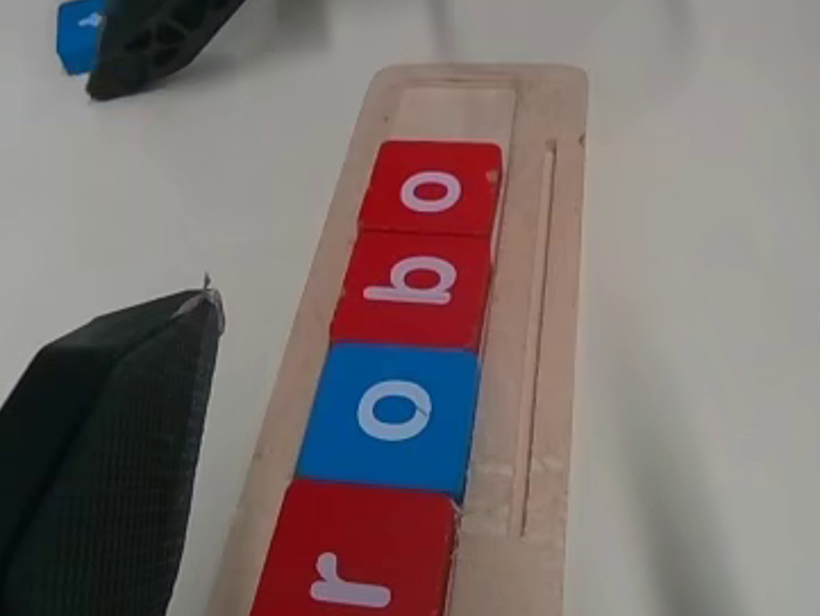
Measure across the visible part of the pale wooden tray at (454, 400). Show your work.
True size ≈ 6.0 cm
Edges: (272, 391), (572, 407)
Size in pixels = sqrt((572 - 272)^2 + (407 - 391)^2) = 300 px
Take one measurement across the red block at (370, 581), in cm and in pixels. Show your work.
True size ≈ 3.1 cm
Edges: (264, 566), (446, 593)
Size in pixels = sqrt((446 - 264)^2 + (593 - 566)^2) = 184 px
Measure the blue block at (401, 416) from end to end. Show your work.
True size ≈ 3.0 cm
Edges: (314, 402), (471, 428)
Size in pixels = sqrt((471 - 314)^2 + (428 - 402)^2) = 159 px
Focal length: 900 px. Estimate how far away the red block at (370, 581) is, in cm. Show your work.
Distance from the camera = focal length * true size / size in pixels = 900 * 3.1 / 184 = 15.2 cm
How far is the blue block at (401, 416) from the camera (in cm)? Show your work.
Distance from the camera = focal length * true size / size in pixels = 900 * 3.0 / 159 = 17.0 cm
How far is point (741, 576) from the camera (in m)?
0.162
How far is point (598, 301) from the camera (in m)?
0.208
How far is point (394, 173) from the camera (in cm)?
21.4
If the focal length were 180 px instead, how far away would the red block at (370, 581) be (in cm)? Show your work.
Distance from the camera = focal length * true size / size in pixels = 180 * 3.1 / 184 = 3.0 cm
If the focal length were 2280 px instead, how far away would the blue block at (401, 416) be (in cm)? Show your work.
Distance from the camera = focal length * true size / size in pixels = 2280 * 3.0 / 159 = 43.0 cm
